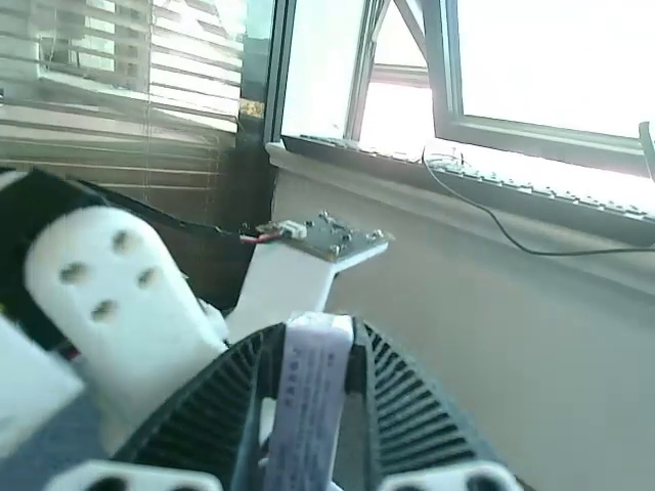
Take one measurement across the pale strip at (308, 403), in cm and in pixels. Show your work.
True span ≈ 1.6 cm
Edge pixels: (277, 399), (342, 409)
Span in pixels = √((342 - 277)² + (409 - 399)²) = 66 px
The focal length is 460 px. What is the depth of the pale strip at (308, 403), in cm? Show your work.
Distance = focal length × true span / span in pixels = 460 × 1.6 / 66 = 11.2 cm
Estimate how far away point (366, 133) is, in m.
0.819
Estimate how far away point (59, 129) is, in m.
0.556
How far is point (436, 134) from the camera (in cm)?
95.4
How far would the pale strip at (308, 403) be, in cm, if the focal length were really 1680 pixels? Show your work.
Distance = focal length × true span / span in pixels = 1680 × 1.6 / 66 = 40.7 cm
